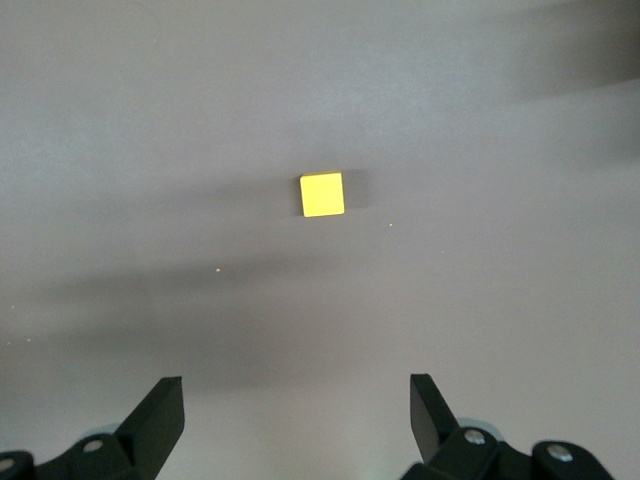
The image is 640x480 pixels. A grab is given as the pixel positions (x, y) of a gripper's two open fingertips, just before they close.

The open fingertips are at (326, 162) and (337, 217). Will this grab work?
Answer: Yes

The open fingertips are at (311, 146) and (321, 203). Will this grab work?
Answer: No

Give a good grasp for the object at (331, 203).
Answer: [[295, 194], [349, 189]]

